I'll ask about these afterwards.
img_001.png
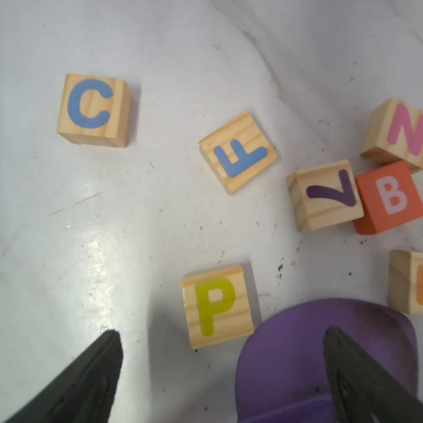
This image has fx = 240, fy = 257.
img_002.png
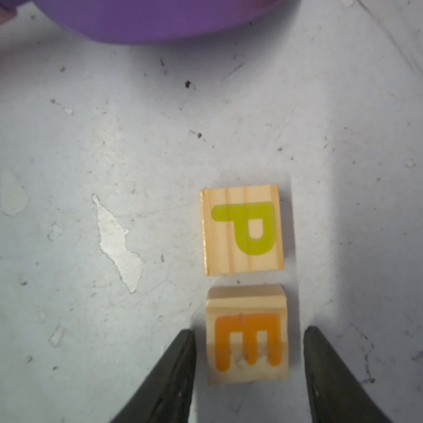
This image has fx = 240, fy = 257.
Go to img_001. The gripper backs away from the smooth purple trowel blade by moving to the left.
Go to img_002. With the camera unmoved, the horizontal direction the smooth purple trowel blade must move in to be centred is right.
